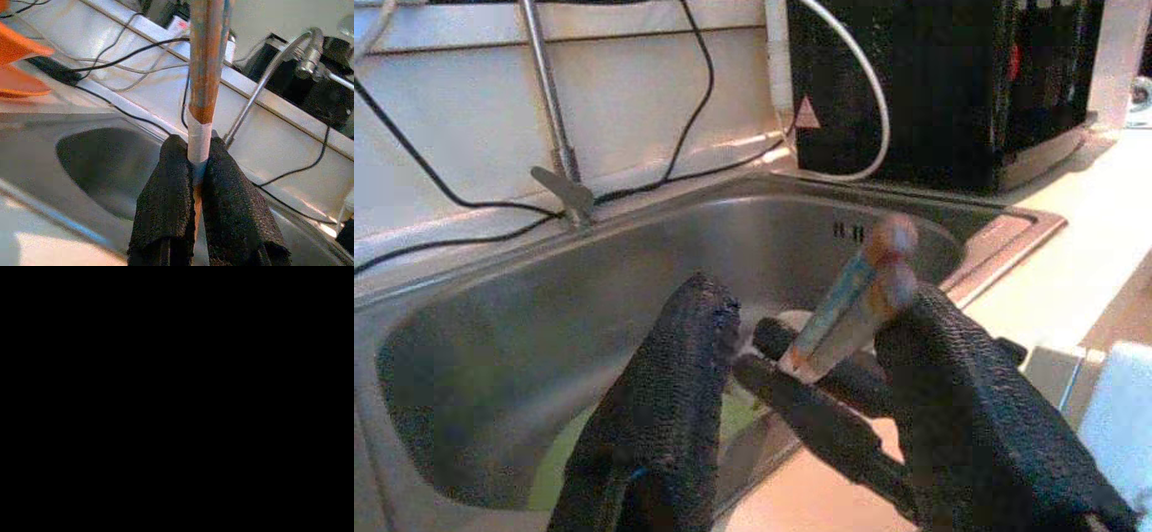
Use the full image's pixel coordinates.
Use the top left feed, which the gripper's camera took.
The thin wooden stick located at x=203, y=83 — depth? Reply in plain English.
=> The thin wooden stick located at x=203, y=83 lies at roughly 6.2 centimetres from the camera.
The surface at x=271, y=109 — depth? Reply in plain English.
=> The surface at x=271, y=109 lies at roughly 56.3 centimetres from the camera.
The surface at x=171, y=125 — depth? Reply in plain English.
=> The surface at x=171, y=125 lies at roughly 58.3 centimetres from the camera.
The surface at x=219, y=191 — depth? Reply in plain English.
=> The surface at x=219, y=191 lies at roughly 6.6 centimetres from the camera.
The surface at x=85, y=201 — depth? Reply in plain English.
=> The surface at x=85, y=201 lies at roughly 13.9 centimetres from the camera.
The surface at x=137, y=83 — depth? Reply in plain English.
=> The surface at x=137, y=83 lies at roughly 56.8 centimetres from the camera.
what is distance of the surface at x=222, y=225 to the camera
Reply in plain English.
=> The distance between the lens and the surface at x=222, y=225 is 6.1 centimetres.
